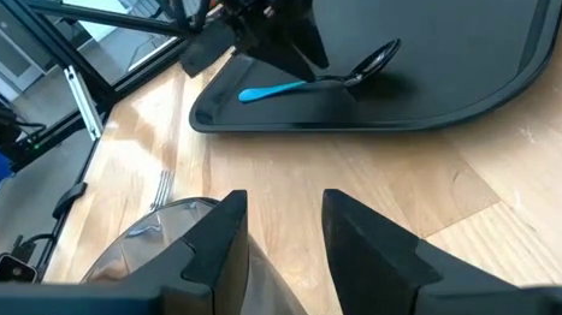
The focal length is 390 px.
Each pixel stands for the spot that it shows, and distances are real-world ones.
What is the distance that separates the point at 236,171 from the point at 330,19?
239 millimetres

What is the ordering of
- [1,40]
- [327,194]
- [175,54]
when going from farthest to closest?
[1,40] → [175,54] → [327,194]

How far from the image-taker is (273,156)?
1.148 ft

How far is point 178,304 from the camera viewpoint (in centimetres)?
4.0

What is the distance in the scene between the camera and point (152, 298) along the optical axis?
0.114 feet

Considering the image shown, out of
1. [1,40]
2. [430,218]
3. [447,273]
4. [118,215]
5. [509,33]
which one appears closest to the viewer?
[447,273]

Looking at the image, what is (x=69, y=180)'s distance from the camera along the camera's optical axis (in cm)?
58.2

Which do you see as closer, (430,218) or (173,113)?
(430,218)

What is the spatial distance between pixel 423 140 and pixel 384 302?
0.222 m

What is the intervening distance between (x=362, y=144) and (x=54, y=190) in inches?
20.01

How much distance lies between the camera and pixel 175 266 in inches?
2.48

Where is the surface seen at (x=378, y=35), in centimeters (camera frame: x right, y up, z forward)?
(9.7, 12.3, 39.6)

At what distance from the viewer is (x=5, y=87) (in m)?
3.527

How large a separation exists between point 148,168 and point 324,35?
26.3 cm

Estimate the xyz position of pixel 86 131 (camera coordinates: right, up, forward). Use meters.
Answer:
(-0.375, 0.049, 0.718)

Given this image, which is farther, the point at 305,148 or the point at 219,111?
the point at 219,111

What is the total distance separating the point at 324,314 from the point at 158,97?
488 mm

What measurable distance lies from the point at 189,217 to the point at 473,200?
0.519 ft

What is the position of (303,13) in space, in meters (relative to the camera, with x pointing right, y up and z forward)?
(0.021, 0.132, 0.355)

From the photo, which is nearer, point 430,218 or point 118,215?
point 430,218

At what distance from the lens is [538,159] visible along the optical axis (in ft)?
0.737

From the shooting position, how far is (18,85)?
11.791 feet

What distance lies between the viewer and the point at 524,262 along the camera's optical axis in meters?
0.194
